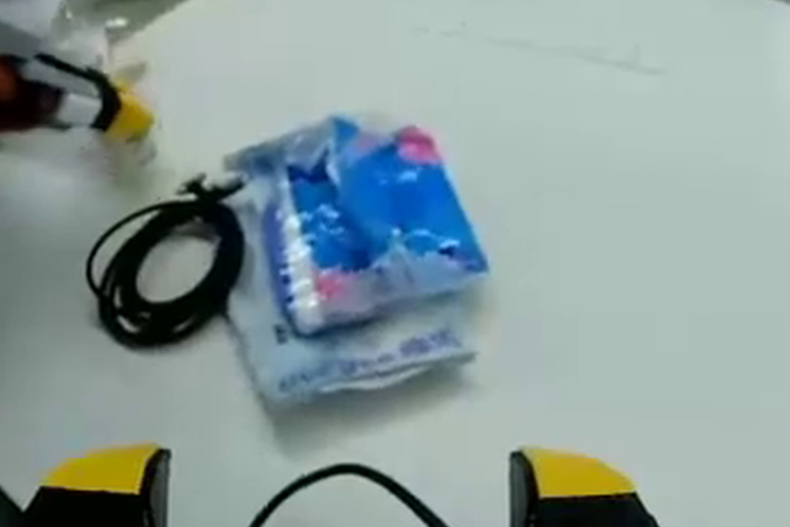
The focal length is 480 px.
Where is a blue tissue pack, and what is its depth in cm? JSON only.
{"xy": [367, 234], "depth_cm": 24.9}
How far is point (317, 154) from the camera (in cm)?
32.2
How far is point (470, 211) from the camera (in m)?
0.307
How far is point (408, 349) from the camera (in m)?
0.225
